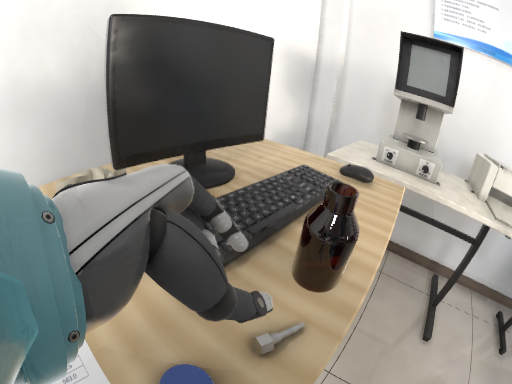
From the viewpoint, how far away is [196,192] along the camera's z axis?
0.469ft

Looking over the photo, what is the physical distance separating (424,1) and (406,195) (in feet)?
4.333

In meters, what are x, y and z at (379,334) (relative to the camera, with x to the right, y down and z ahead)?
(0.626, 0.723, 0.876)

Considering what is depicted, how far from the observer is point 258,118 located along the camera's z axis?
611 millimetres

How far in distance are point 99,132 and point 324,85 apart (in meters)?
1.340

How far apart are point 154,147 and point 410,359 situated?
1.360 m

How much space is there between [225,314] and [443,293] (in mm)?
1449

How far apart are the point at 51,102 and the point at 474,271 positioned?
237.4cm

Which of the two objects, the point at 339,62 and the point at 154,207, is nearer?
the point at 154,207

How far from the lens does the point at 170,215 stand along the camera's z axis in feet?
0.276

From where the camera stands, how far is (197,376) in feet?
0.470

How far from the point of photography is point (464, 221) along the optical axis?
1.048 m

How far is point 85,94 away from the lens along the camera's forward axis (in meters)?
0.484

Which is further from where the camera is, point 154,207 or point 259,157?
point 259,157

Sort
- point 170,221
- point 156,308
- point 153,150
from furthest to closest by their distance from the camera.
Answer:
point 153,150 → point 156,308 → point 170,221

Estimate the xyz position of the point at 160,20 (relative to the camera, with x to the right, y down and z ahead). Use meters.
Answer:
(-0.183, -0.328, 0.321)

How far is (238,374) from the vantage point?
16.9 cm

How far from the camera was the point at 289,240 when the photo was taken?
366 mm

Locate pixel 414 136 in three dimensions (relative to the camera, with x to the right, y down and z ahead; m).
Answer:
(0.696, -0.244, 0.810)

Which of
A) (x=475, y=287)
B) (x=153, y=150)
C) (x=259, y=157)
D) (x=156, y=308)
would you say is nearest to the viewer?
(x=156, y=308)

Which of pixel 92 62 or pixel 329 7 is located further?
pixel 329 7

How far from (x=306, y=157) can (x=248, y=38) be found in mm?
443

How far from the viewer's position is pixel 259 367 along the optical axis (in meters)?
0.177
